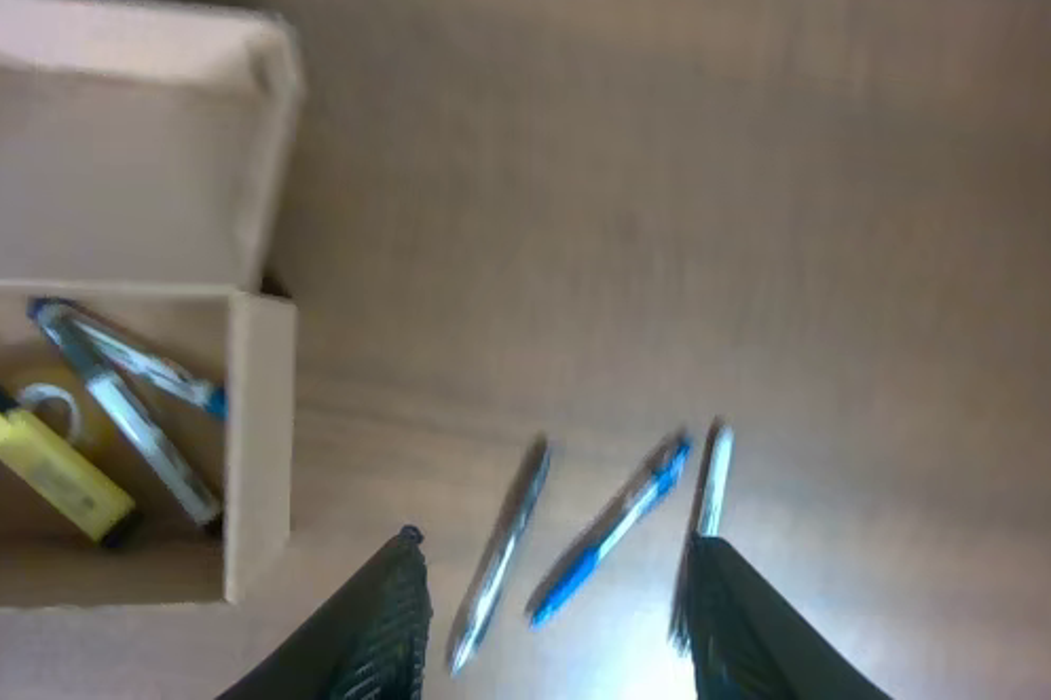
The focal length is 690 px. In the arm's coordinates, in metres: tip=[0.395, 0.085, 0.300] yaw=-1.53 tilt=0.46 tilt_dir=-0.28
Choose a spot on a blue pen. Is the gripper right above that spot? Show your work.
Blue pen: pixel (654, 479)
Where the gripper would land: (481, 379)
Gap right in the image ≈ 0.105 m
Gap up in the image ≈ -0.061 m
Image right, in the arm's axes = (cos(yaw), sin(yaw)) = (cos(-1.53), sin(-1.53)) = (0.041, -0.999)
Image up, in the arm's axes = (-sin(yaw), cos(yaw)) = (0.999, 0.041)
Move = gap right · image right + gap up · image up = 0.105 · (0.041, -0.999) + (-0.061) · (0.999, 0.041) = (-0.057, -0.107) m
New position = tip + move = (0.395, 0.085) + (-0.057, -0.107) = (0.338, -0.022) m
Length of the move = √((-0.057)² + (-0.107)²) = 0.121 m
Lined up (within 0.02 m)? 0.121 ≥ 0.02, so no
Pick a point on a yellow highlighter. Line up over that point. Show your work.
Yellow highlighter: pixel (75, 487)
Where the gripper would land: (481, 379)
Gap right in the image ≈ -0.206 m
Gap up in the image ≈ -0.051 m
Image right, in the arm's axes = (cos(yaw), sin(yaw)) = (cos(-1.53), sin(-1.53)) = (0.041, -0.999)
Image up, in the arm's axes = (-sin(yaw), cos(yaw)) = (0.999, 0.041)
Move = gap right · image right + gap up · image up = -0.206 · (0.041, -0.999) + (-0.051) · (0.999, 0.041) = (-0.059, 0.204) m
New position = tip + move = (0.395, 0.085) + (-0.059, 0.204) = (0.336, 0.289) m
Length of the move = √((-0.059)² + 0.204²) = 0.212 m
Lined up before the move (within 0.02 m)? 0.212 ≥ 0.02, so no
